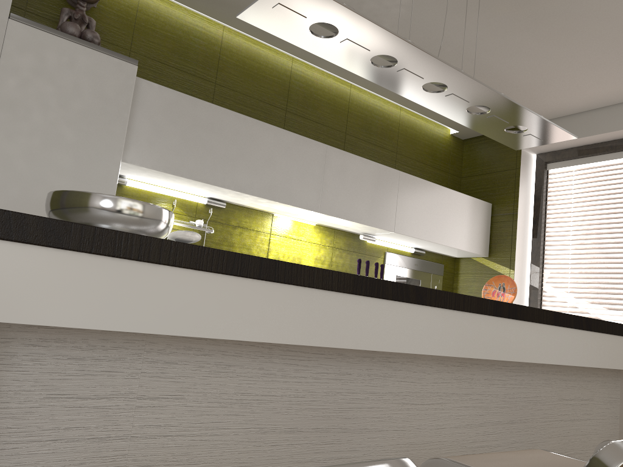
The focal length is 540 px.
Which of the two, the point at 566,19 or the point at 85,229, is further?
the point at 566,19

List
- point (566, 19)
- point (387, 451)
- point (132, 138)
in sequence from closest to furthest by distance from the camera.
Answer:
point (387, 451) < point (132, 138) < point (566, 19)

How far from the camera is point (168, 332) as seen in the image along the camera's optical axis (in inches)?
44.1

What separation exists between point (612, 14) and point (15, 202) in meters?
2.92

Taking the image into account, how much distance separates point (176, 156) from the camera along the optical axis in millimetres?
2729

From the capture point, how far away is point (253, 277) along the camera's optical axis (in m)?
1.24

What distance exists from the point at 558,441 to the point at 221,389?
1.71m

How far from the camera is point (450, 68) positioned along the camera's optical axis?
203 centimetres

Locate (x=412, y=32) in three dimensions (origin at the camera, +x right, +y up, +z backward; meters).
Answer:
(0.58, 1.15, -3.07)

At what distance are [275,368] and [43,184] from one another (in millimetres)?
1366

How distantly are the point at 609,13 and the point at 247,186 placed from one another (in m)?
2.04

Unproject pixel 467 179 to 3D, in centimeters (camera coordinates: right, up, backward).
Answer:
(132, 46, -458)

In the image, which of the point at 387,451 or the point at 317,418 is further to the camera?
the point at 387,451

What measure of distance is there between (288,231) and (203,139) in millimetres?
946

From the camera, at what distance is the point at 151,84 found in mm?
2671

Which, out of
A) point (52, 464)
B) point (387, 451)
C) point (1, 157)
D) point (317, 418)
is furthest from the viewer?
point (1, 157)

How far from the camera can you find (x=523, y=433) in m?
2.21

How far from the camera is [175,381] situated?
52.6 inches

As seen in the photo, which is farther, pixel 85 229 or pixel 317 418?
pixel 317 418

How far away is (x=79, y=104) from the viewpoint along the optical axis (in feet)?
7.65

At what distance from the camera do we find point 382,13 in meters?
2.92

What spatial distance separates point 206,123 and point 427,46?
4.59ft

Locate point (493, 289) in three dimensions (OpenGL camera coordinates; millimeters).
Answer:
(906, -281, -2692)
